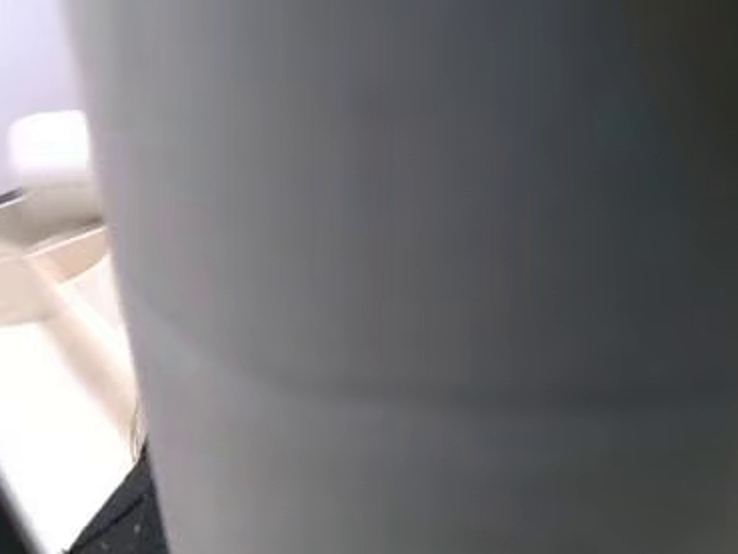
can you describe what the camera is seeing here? a big, smooth, blurry surface sits very close to the camera and blocks most of the view. only a strip on the left is open, showing some overexposed pale shapes and a dark speckled patch near the bottom. it's hard to tell what most of it is.
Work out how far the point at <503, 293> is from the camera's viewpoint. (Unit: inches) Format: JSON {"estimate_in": 2.0}
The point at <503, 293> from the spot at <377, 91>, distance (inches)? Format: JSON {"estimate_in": 0.6}
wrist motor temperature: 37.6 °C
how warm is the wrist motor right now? the wrist motor is at 37.6 °c.
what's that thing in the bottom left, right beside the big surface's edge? something dark, maybe fabric, with small light specks
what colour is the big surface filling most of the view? grey, darker towards the right
